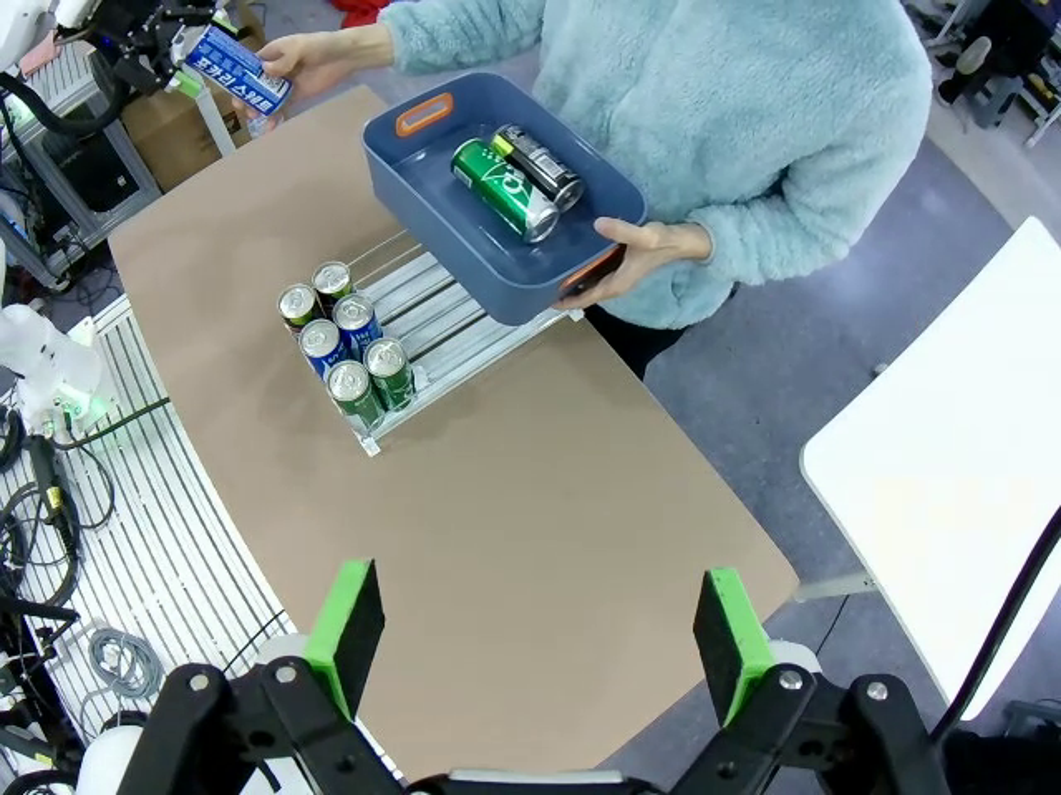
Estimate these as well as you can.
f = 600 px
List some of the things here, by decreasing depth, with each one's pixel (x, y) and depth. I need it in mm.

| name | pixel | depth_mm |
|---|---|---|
| cardboard box | [168, 131] | 1686 |
| white wire rack | [448, 338] | 864 |
| white wire rack | [169, 568] | 849 |
| white table | [942, 476] | 846 |
| gray coiled cable | [138, 673] | 781 |
| blue soda can | [353, 315] | 714 |
| blue soda can | [320, 340] | 699 |
| green soda can | [385, 360] | 699 |
| green soda can | [348, 383] | 686 |
| black soda can | [546, 171] | 613 |
| green soda can | [511, 192] | 605 |
| blue soda can | [211, 50] | 488 |

